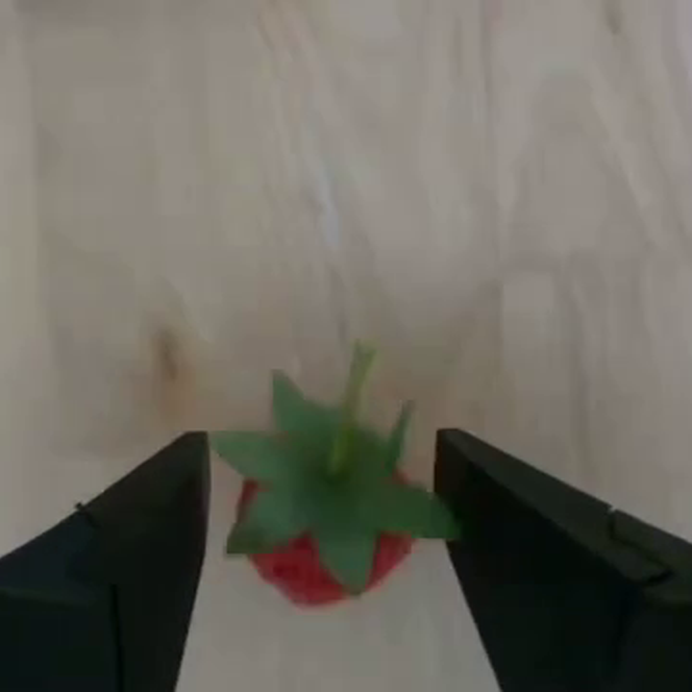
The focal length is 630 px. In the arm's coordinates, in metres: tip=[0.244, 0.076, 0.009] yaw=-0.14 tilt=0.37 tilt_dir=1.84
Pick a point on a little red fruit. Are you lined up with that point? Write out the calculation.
Little red fruit: at (320, 523)
Spot straight below the gripper: (322, 452)
Gap right in the image ≈ 0.000 m
Gap up in the image ≈ -0.010 m
Image right, in the arm's axes = (cos(yaw), sin(yaw)) = (cos(-0.14), sin(-0.14)) = (0.990, -0.140)
Image up, in the arm's axes = (-sin(yaw), cos(yaw)) = (0.140, 0.990)
Move = gap right × image right + gap up × image up = 0.000 × (0.990, -0.140) + (-0.010) × (0.140, 0.990) = (-0.001, -0.010) m
Goal = tip + move = (0.244, 0.076) + (-0.001, -0.010) = (0.243, 0.066) m
Distance to move = √((-0.001)² + (-0.010)²) = 0.010 m
Lined up (within 0.02 m)? 0.010 < 0.02, so yes
